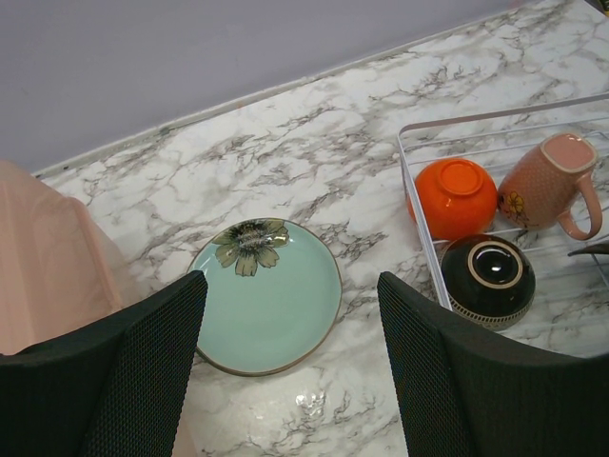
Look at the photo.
Quick one: lateral offset from the jaws to the dish rack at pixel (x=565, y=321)? Tell me briefly.
Around 30.9 centimeters right.
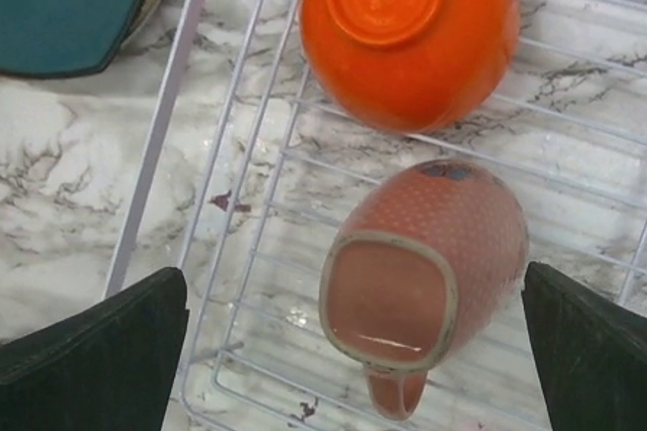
Quick one: lateral offset from the jaws to the pinkish-tan mug? Tell me briefly.
Around 2.2 centimeters right.
